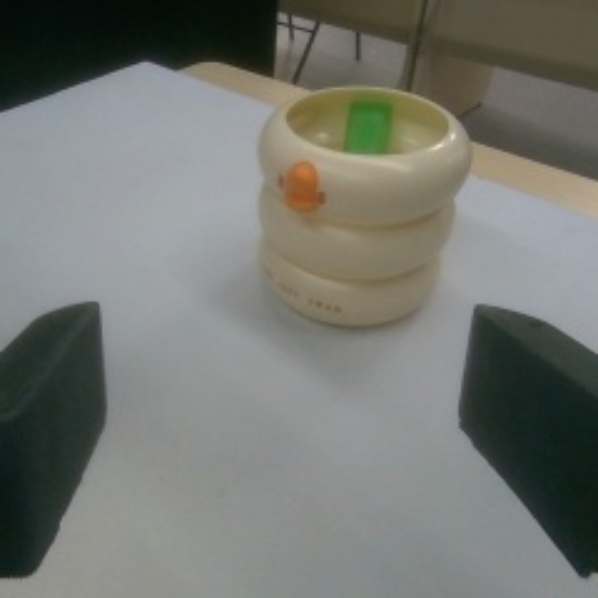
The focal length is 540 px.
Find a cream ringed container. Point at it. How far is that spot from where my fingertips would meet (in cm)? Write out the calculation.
Where the fingertips would meet: at (276, 330), depth ~ 11.2 cm
Cream ringed container: at (362, 208), depth ~ 23.9 cm
Ahead = object depth - fingertip depth = 23.9 - 11.2 = 12.7 cm
Right of the fingertips ~ 4.8 cm
Down from the fingertips ~ -4.7 cm
Total distance = sqrt(ahead**2 + right**2 + down**2) = sqrt(12.7**2 + 4.8**2 + (-4.7)**2) = 14.4 cm
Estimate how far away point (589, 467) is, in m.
0.072
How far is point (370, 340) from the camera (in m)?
0.290
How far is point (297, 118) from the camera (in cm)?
28.7
